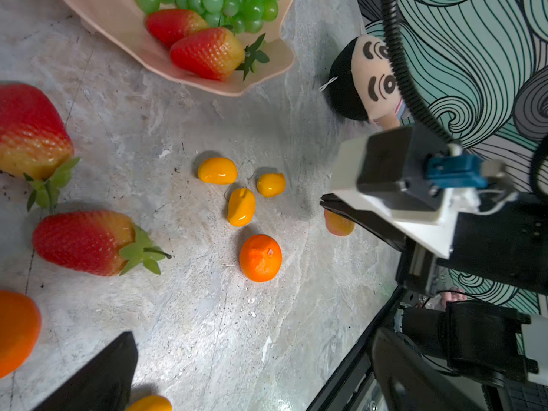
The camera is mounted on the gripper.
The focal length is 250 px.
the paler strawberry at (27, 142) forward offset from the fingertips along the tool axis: 8 centimeters
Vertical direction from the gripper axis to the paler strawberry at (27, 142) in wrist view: up
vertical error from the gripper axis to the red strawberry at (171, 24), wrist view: up by 12 centimeters
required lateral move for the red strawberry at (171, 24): left
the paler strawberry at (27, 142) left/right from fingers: left by 13 centimeters
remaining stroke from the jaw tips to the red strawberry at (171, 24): 19 centimeters
